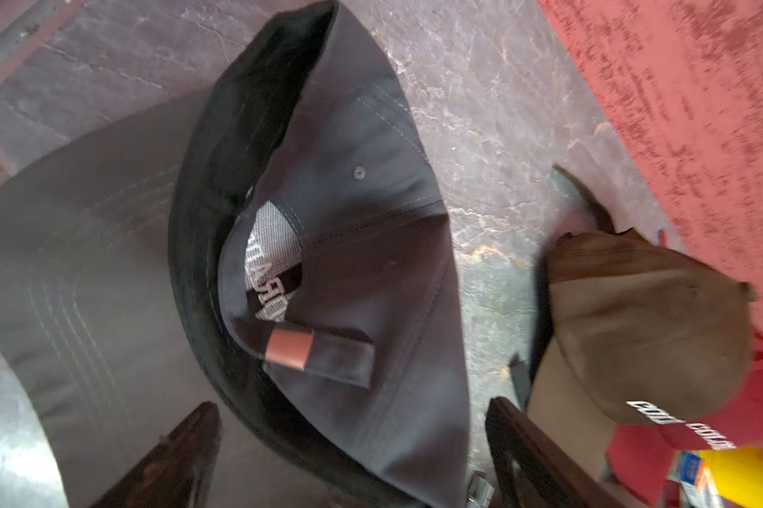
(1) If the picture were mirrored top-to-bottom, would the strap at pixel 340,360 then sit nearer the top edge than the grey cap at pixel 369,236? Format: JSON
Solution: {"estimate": "yes"}
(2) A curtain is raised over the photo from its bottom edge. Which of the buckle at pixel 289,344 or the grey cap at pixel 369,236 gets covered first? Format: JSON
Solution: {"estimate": "the buckle"}
